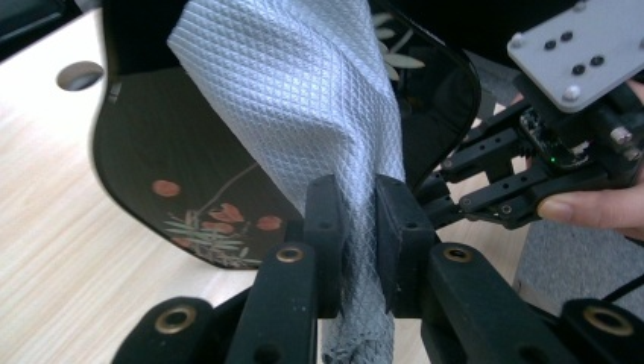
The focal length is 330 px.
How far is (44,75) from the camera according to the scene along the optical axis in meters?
0.38

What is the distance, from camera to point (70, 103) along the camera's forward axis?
1.185 ft

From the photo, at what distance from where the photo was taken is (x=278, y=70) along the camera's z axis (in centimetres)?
8.9

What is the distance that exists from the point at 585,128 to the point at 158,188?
0.23 m

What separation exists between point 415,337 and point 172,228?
0.21 metres

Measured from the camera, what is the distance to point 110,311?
26.7 centimetres

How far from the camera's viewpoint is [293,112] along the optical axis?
3.45 inches

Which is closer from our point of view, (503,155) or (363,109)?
(363,109)

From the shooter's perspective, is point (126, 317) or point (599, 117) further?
point (126, 317)

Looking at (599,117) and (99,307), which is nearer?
(599,117)

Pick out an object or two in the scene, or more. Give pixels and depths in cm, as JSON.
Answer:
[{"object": "tray", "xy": [160, 152], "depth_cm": 17.2}]

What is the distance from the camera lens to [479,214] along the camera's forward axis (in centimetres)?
20.1

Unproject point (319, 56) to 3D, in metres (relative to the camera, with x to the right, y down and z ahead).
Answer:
(-0.001, -0.034, 0.088)

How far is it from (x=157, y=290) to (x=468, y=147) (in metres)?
0.27

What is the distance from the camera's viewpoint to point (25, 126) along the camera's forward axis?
0.34m

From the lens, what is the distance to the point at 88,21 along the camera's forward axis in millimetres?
423

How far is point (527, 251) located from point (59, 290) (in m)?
1.13

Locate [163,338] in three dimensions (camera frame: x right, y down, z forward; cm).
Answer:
(-2.6, 2.6, 5.3)
